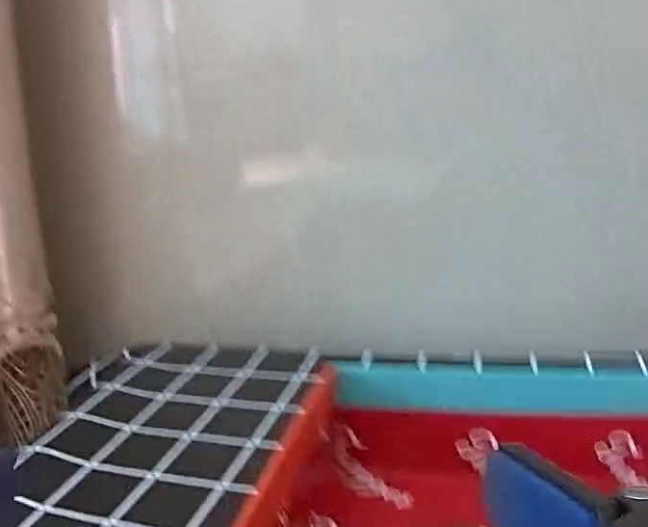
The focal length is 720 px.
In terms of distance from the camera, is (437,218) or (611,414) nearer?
(611,414)

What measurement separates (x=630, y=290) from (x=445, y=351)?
0.150m

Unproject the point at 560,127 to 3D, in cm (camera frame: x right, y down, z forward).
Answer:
(17.1, -9.7, 49.1)

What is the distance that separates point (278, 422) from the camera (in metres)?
0.412

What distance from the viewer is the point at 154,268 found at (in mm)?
591

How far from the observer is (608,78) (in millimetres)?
476

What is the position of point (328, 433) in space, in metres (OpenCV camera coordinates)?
(0.003, 0.079, 0.330)

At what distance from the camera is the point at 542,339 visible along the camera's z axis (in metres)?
0.526

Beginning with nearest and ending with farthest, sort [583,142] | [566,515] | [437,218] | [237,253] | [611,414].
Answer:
[566,515] → [611,414] → [583,142] → [437,218] → [237,253]

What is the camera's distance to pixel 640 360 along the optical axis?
462 millimetres

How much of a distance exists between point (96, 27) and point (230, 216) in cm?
19.6

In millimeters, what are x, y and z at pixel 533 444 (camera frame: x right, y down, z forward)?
(102, 86, 328)

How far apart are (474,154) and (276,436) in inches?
9.85

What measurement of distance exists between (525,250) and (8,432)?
17.67 inches

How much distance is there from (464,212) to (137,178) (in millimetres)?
265

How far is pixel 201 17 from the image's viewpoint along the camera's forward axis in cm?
53.4

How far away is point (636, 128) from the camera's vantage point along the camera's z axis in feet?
1.571

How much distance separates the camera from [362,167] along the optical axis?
53.2 cm

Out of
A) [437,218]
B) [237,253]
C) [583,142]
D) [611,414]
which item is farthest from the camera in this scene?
[237,253]

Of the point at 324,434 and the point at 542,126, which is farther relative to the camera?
the point at 542,126

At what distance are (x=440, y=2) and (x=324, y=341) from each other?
275 mm

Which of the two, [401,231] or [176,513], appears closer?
[176,513]

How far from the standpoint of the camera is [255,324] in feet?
1.904
